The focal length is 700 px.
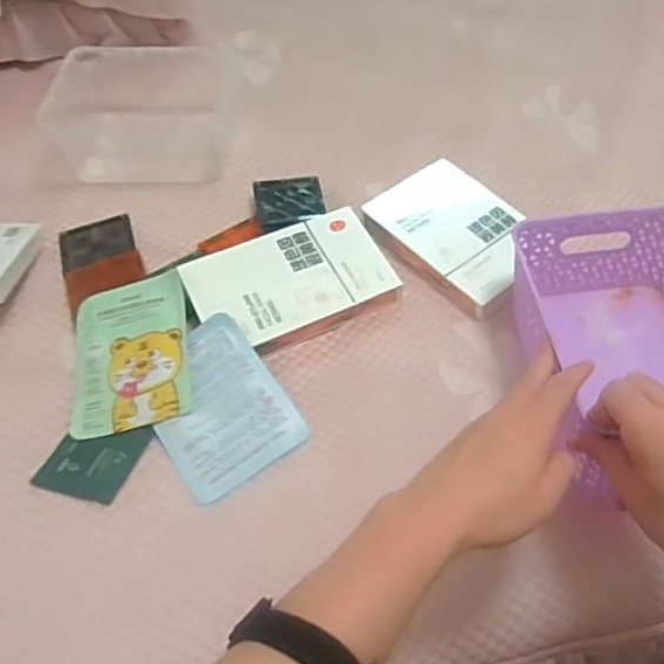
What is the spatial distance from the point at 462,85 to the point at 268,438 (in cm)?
56.8

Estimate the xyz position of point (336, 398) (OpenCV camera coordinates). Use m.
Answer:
(0.009, 0.061, 0.662)

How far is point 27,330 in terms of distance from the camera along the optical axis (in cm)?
75.3

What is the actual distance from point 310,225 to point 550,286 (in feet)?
0.860

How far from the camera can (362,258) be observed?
73.1 cm

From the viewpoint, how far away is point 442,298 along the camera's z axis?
2.371 ft

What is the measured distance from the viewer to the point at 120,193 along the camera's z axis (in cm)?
87.3

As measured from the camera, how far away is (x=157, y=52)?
3.012 ft

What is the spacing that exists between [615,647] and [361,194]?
1.790 feet

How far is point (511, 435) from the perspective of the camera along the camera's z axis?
1.456 ft

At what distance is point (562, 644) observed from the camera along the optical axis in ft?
1.736

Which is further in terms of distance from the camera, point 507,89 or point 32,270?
point 507,89

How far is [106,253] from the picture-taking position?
0.816 m

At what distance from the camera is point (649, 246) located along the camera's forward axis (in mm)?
659

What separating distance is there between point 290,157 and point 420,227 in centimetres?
21.7

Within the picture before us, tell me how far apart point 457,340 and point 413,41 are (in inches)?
20.97

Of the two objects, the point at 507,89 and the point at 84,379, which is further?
the point at 507,89

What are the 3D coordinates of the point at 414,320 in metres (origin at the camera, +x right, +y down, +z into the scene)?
(0.088, -0.012, 0.708)

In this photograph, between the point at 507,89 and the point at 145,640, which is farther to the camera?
the point at 507,89

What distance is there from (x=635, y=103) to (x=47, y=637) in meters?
0.873

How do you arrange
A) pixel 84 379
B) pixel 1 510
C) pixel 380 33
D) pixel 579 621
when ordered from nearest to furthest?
pixel 579 621 → pixel 1 510 → pixel 84 379 → pixel 380 33

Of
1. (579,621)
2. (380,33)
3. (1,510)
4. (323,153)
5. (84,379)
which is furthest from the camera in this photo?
(380,33)

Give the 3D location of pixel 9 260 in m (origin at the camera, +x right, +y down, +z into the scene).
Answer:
(-0.304, -0.072, 0.760)
